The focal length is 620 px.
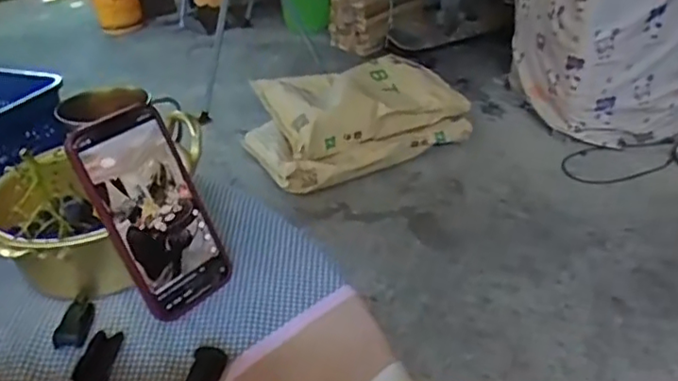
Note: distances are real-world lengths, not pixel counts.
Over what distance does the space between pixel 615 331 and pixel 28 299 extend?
136.8cm

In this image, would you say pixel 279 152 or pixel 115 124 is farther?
pixel 279 152

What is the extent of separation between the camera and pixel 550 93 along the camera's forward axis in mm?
2434

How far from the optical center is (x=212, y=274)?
0.515 metres

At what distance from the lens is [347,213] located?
83.26 inches

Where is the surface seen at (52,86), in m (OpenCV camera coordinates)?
(-0.320, -0.116, 0.690)

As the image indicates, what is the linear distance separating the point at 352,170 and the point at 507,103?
870 mm

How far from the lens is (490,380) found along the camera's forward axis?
138.9cm

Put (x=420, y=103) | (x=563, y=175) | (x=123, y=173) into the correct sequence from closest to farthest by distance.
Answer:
(x=123, y=173) < (x=563, y=175) < (x=420, y=103)

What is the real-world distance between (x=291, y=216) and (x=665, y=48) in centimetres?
152.7

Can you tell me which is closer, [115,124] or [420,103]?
[115,124]

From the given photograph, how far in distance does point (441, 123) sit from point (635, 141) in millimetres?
728

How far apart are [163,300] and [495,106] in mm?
2372

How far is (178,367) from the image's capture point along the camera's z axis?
447mm

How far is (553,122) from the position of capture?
96.86 inches

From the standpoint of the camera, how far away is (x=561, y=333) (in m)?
1.515

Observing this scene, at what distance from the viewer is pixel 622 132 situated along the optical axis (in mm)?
2332

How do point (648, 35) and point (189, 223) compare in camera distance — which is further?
point (648, 35)

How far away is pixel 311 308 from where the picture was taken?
48.9 cm

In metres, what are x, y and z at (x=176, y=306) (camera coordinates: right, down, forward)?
(-0.129, 0.092, 0.490)

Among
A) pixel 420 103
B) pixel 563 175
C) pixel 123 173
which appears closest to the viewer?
pixel 123 173

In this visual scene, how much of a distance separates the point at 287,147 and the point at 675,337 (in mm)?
1326

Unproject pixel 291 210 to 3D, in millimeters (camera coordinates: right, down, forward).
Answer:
(-166, 71, 2158)
